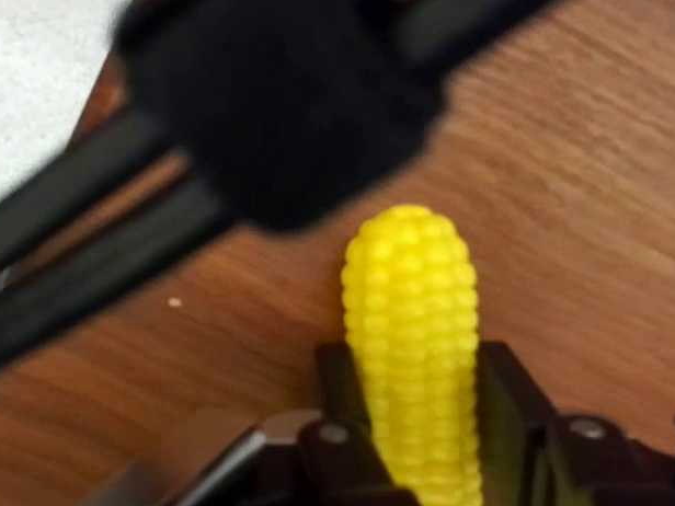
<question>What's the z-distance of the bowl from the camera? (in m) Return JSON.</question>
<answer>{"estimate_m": null}</answer>
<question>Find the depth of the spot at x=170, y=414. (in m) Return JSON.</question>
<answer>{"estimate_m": 0.180}</answer>
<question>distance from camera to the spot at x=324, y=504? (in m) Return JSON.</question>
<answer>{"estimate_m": 0.105}</answer>
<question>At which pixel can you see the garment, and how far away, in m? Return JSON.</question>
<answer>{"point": null, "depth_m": null}</answer>
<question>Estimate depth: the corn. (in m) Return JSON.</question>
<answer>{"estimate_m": 0.163}</answer>
